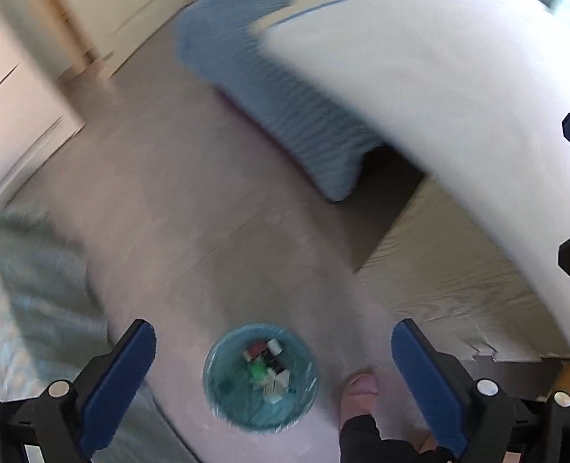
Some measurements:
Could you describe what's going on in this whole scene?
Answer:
The camera looks down at a plain greyish-brown floor, where a round teal container holds a few small red, green and white items. A white-topped piece of furniture with wood-look sides stands on the right, with a blue textured fabric item beyond it and pale bluish fabric hanging on the left. Dark gripper fingers reach in from the bottom corners, and a foot in a pink shoe or slipper shows near the bottom.
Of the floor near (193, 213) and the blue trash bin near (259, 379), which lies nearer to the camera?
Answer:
It looks like the blue trash bin is nearer.
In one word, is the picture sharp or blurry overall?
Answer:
Blurry
